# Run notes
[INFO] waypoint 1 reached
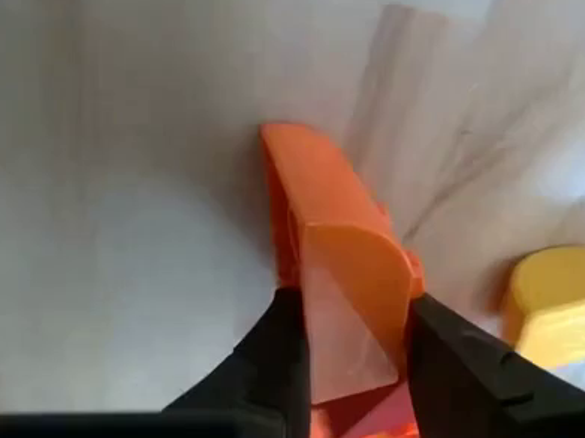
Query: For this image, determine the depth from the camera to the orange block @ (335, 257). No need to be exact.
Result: 8 cm.
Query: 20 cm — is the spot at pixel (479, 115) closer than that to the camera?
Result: Yep.
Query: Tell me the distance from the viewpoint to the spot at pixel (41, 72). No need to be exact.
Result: 8 cm.
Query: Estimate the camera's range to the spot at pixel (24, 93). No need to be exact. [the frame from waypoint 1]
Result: 8 cm.
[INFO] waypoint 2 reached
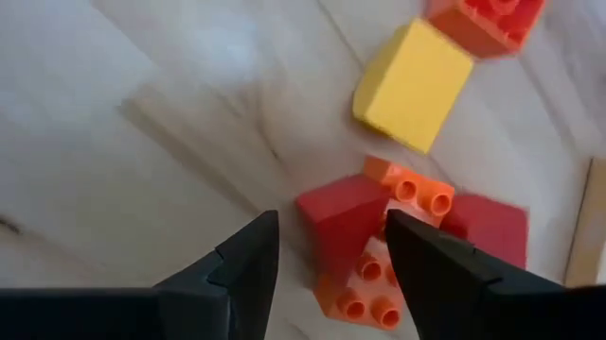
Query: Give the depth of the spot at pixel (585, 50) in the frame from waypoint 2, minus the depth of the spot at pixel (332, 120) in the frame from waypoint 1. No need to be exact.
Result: 5 cm.
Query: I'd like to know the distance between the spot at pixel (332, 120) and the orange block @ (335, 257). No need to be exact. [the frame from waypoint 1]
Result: 3 cm.
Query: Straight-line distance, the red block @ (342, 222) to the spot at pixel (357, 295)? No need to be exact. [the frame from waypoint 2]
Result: 3 cm.
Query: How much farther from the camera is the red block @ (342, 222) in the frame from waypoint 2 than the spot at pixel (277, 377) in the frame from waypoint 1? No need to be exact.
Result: 4 cm.
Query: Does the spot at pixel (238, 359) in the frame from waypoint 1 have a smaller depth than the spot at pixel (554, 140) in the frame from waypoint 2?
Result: Yep.
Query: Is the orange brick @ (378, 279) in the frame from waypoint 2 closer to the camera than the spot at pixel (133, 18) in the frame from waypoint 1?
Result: Nope.
